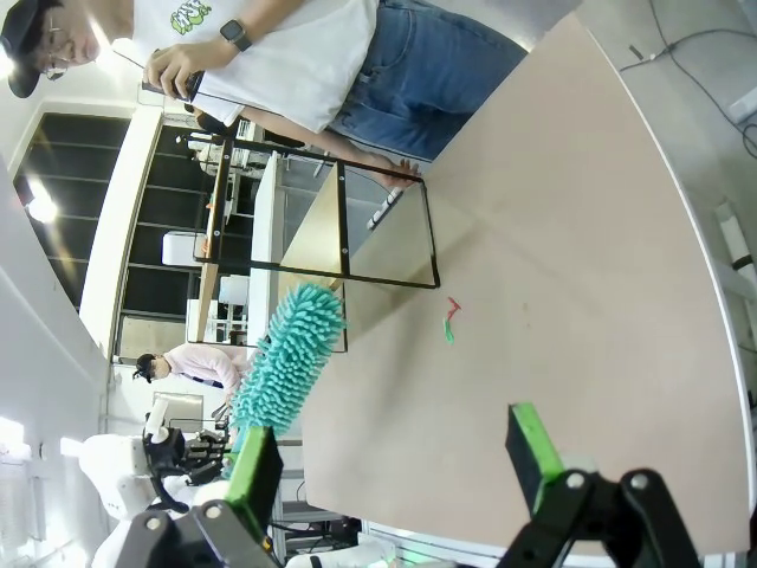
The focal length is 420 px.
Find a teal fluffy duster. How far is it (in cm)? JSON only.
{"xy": [305, 326], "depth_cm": 60.7}
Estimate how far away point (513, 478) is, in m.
0.453
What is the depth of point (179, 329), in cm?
585.4
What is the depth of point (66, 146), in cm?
526.3
